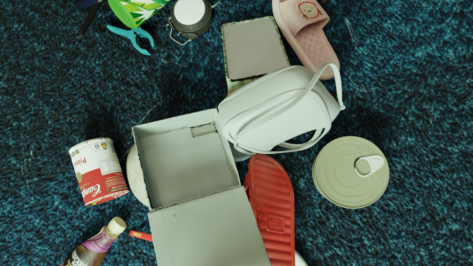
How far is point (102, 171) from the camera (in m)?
0.65
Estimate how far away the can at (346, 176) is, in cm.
63.2
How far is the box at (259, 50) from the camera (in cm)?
64.2
